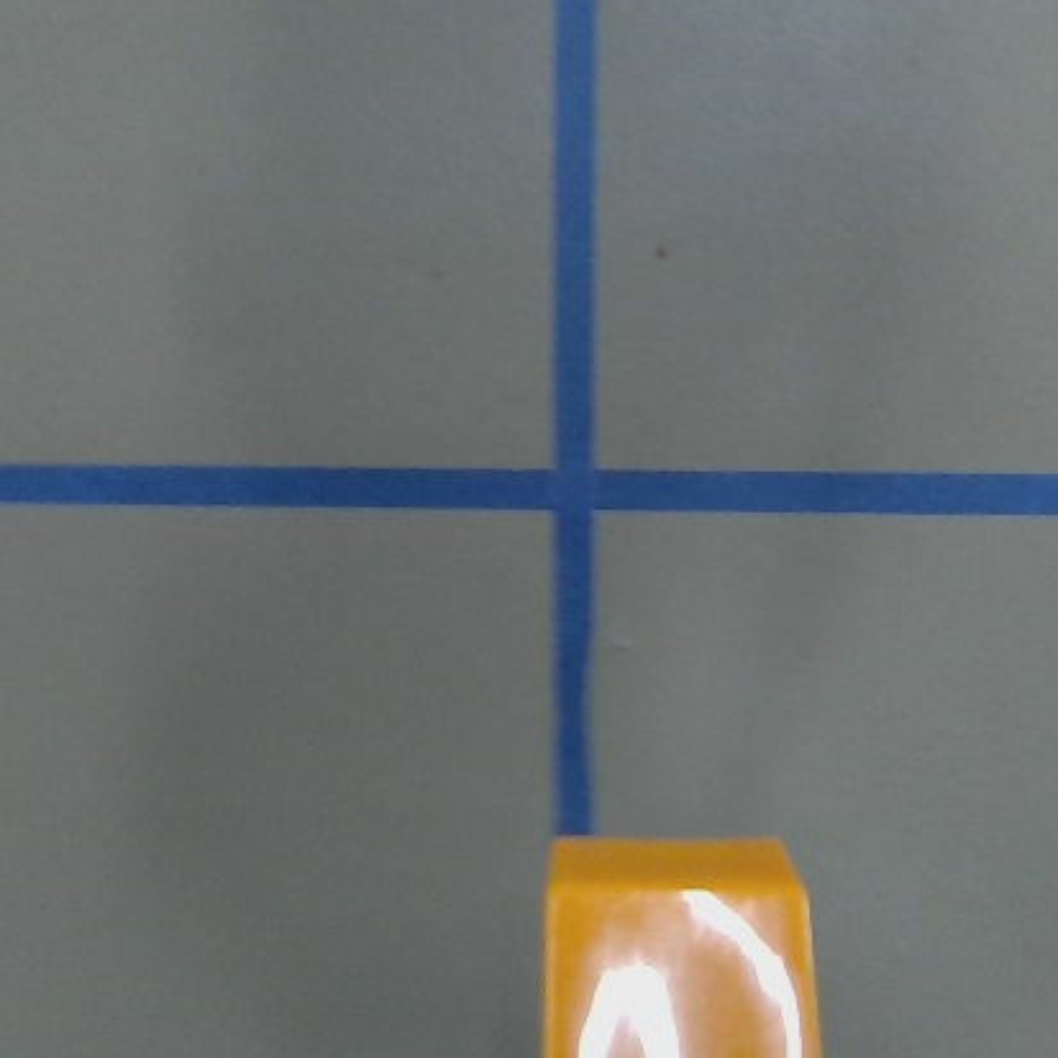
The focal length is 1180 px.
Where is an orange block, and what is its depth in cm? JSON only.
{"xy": [680, 941], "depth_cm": 13.9}
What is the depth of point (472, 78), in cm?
28.9
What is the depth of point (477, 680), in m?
0.298
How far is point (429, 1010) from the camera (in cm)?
30.3
